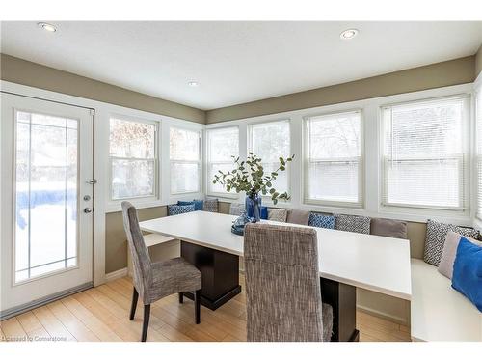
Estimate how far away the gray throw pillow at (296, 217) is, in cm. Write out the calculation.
Edges: (286, 215), (309, 218)
True size ≈ 31.2 cm
Size in pixels = sqrt((309 - 286)^2 + (218 - 215)^2) = 23 px
Focal length ≈ 230 px
Distance from the camera = focal length * true size / size in pixels = 230 * 31.2 / 23 = 312.0 cm
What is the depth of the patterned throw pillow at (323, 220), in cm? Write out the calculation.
Edges: (309, 219), (335, 222)
True size ≈ 33.9 cm
Size in pixels = sqrt((335 - 309)^2 + (222 - 219)^2) = 26 px
Distance from the camera = focal length * true size / size in pixels = 230 * 33.9 / 26 = 299.9 cm
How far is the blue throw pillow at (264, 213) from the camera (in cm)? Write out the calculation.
Edges: (264, 205), (264, 219)
True size ≈ 20.5 cm
Size in pixels = 219 - 205 = 14 px
Distance from the camera = focal length * true size / size in pixels = 230 * 20.5 / 14 = 336.8 cm
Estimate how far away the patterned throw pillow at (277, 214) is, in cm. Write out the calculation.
Edges: (268, 215), (287, 215)
True size ≈ 26.9 cm
Size in pixels = 287 - 268 = 19 px
Distance from the camera = focal length * true size / size in pixels = 230 * 26.9 / 19 = 325.6 cm
